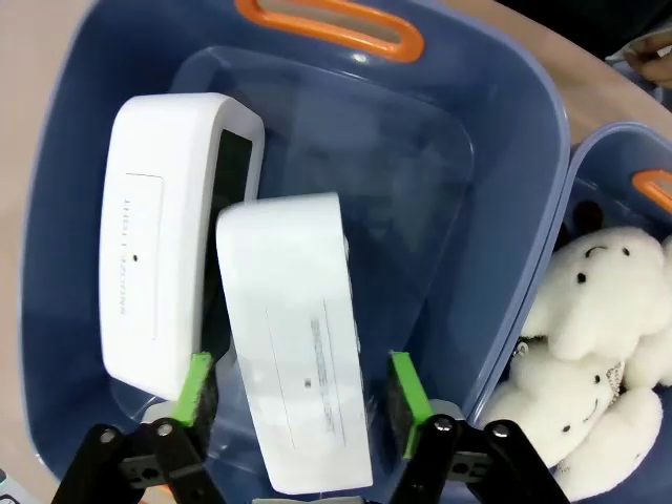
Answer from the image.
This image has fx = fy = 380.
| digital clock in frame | Yes. |
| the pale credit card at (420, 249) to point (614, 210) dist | No pale credit card visible. |
